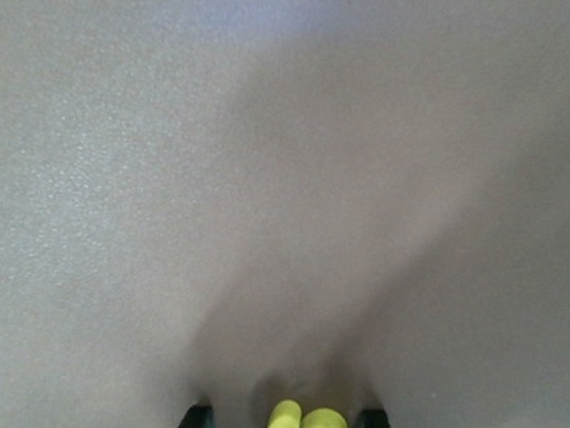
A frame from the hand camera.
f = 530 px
- If you stretched a string from point (452, 385) straight to point (148, 57), how long would it be?
- 4.7 in
- Compared with point (547, 49), is point (246, 348) closer to the camera? Yes or no?
- no
- Check whether the distance from the camera to point (289, 280) exceeds 3 in. Yes or no?
- yes
- Tell me the distance from the viewpoint to point (452, 385).
- 5.6 in
